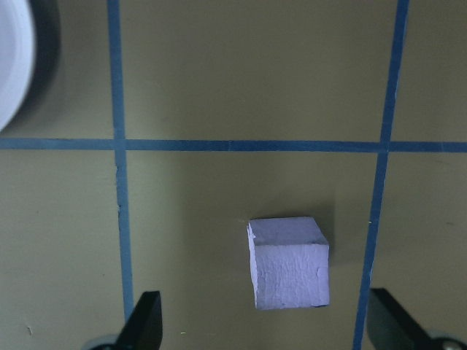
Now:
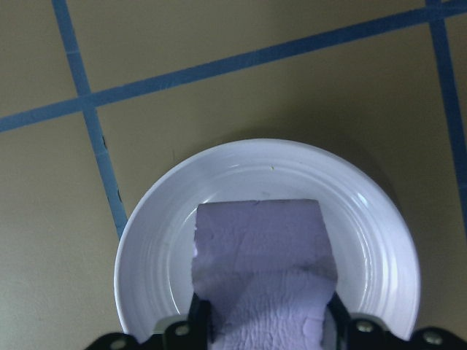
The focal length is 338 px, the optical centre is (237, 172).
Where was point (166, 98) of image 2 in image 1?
out of view
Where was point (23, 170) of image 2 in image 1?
out of view
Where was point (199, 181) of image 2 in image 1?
out of view
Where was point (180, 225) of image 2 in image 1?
out of view
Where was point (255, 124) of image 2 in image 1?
out of view
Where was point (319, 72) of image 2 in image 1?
out of view
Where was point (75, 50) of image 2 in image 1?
out of view
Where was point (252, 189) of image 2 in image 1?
out of view
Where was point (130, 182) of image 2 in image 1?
out of view
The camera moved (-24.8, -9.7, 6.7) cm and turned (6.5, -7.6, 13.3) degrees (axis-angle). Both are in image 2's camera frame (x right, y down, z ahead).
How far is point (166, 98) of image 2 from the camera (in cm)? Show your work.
In image 1: out of view, so can't triangulate
Depth by eye ≈ 23.1 cm
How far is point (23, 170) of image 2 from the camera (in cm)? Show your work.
In image 1: out of view, so can't triangulate
Depth by eye ≈ 24.3 cm
